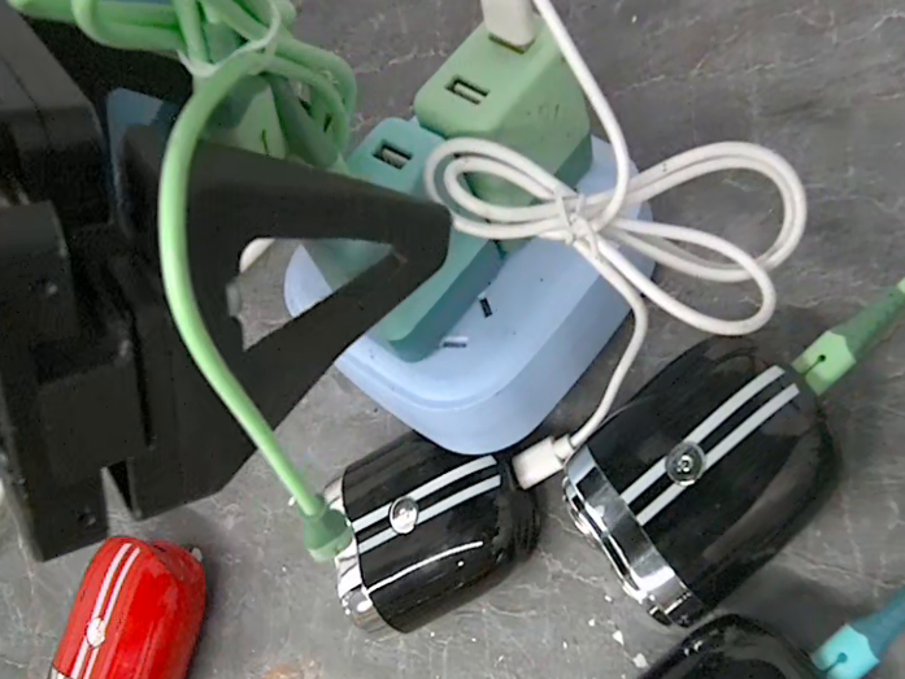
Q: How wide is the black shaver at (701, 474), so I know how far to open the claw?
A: 6.5 cm.
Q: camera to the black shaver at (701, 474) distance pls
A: 22.6 cm.
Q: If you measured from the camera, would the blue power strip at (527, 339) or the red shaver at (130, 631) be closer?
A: The blue power strip.
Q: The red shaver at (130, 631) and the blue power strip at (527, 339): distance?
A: 19.3 cm.
